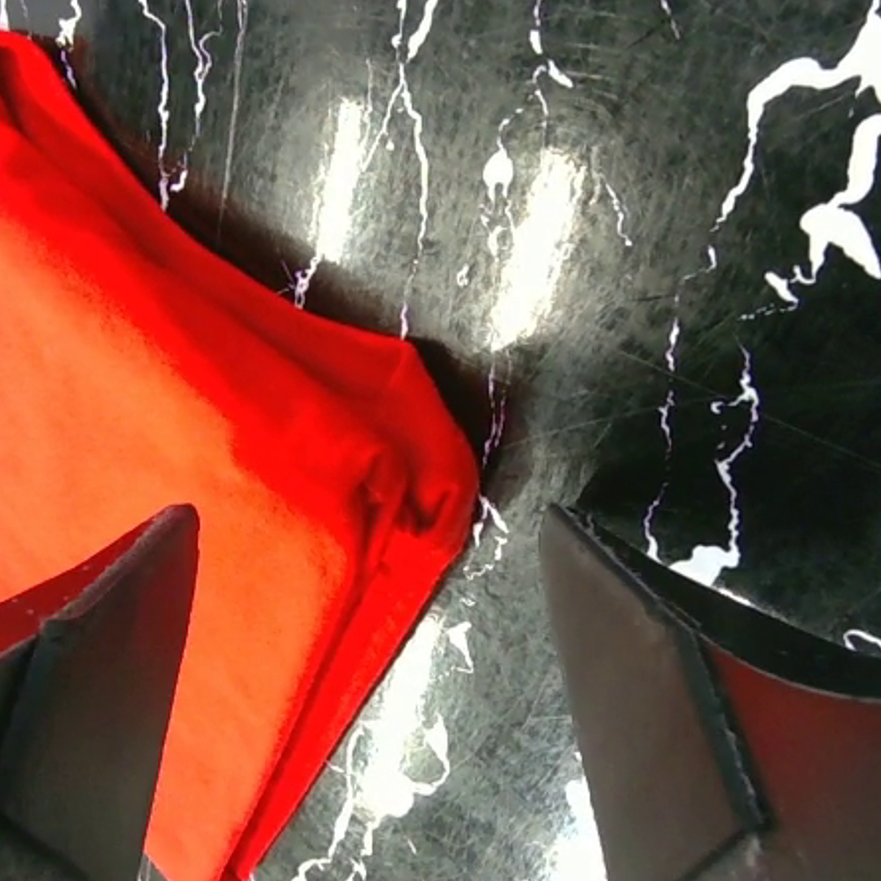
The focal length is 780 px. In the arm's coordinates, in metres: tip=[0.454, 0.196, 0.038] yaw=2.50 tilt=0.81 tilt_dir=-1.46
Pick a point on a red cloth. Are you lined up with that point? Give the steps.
Red cloth: at (44, 371)
Going straight down, the gripper lands at: (388, 508)
Error right in the image ~ -0.101 m
Error up in the image ~ 0.016 m
Image right, in the arm's axes = (cos(yaw), sin(yaw)) = (cos(2.50), sin(2.50)) = (-0.801, 0.598)
Image up, in the arm's axes = (-sin(yaw), cos(yaw)) = (-0.598, -0.801)
Move = error right * image right + error up * image up = -0.101 * (-0.801, 0.598) + 0.016 * (-0.598, -0.801) = (0.071, -0.073) m
New position = tip + move = (0.454, 0.196) + (0.071, -0.073) = (0.525, 0.123) m
Distance to move = sqrt(0.071**2 + (-0.073)**2) = 0.102 m
Lined up (within 0.02 m)? 0.102 >= 0.02, so no
